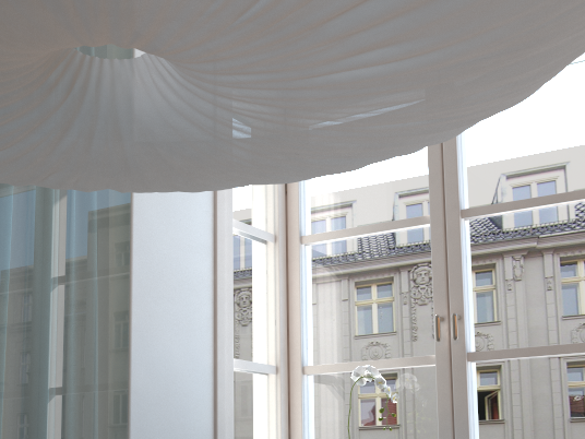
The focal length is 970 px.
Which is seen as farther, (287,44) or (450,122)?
(450,122)

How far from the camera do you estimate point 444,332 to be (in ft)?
11.5

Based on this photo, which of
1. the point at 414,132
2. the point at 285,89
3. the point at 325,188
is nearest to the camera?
the point at 285,89

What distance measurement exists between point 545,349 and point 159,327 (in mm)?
1320

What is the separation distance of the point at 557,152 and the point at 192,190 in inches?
2430

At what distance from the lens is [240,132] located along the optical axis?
1.46m

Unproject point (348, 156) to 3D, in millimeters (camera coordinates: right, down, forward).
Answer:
(93, -102, 1612)

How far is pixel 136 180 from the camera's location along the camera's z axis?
167cm

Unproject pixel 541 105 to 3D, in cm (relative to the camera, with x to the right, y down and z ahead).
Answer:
(750, -340, 2955)

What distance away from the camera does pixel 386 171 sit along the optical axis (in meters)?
31.7

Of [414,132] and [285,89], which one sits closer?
[285,89]

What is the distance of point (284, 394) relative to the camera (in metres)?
3.75

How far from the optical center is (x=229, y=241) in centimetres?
359

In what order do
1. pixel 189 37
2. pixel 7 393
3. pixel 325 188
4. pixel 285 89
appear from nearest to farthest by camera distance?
1. pixel 189 37
2. pixel 285 89
3. pixel 7 393
4. pixel 325 188

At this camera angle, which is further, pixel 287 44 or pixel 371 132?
pixel 371 132

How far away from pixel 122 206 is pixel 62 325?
487 mm

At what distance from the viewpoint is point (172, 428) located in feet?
10.3

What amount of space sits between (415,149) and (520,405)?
200ft

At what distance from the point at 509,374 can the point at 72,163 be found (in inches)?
2419

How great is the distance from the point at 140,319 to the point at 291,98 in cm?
190

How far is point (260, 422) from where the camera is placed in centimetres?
3880

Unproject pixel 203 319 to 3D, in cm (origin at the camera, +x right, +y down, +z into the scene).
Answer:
(-31, 35, 339)

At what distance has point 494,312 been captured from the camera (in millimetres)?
61797
